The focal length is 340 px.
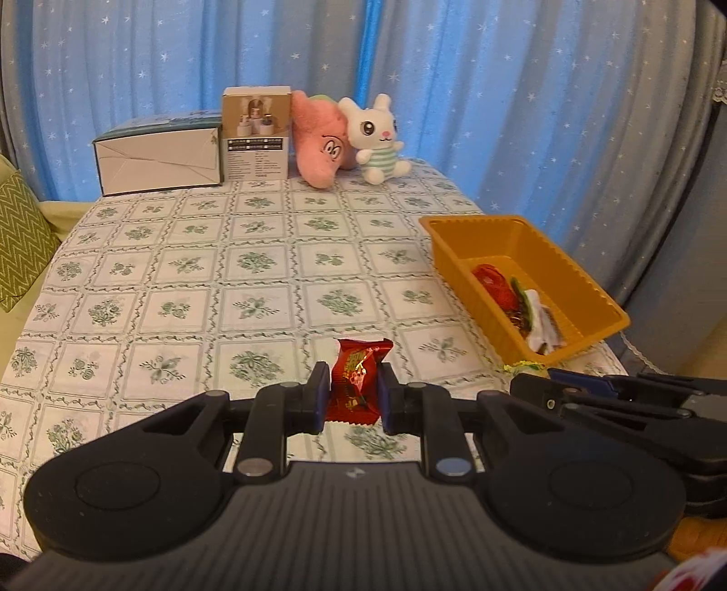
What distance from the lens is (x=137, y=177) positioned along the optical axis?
1.818ft

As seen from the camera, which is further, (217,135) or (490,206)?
(490,206)

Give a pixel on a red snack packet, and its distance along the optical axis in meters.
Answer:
[357, 380], 0.136 meters

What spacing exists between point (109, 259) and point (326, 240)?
339 millimetres

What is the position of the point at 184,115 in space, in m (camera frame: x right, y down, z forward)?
(-0.388, -0.392, 0.632)

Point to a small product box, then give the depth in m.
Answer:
(257,134), 0.594 m

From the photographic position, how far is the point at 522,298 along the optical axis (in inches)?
15.27

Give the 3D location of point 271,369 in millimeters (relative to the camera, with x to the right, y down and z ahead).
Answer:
(-83, 82, 325)

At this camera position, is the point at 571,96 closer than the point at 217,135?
No

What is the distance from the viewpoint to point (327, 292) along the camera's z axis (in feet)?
1.384

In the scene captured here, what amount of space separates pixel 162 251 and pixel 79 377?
0.229 metres

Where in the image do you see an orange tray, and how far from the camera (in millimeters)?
(459, 227), 488 millimeters

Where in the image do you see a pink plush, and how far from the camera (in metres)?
(321, 141), 0.640 metres

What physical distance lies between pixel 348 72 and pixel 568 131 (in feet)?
2.294

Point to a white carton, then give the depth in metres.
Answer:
(159, 159), 0.548 metres

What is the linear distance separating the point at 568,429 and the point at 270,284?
391mm

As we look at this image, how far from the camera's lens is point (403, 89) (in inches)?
29.88

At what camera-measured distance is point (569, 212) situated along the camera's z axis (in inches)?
40.48

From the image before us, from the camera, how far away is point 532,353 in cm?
29.0

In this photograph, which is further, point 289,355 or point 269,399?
point 289,355

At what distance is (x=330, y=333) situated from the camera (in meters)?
0.371

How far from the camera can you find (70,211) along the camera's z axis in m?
0.860

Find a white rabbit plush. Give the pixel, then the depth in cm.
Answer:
(377, 137), 62.9 cm
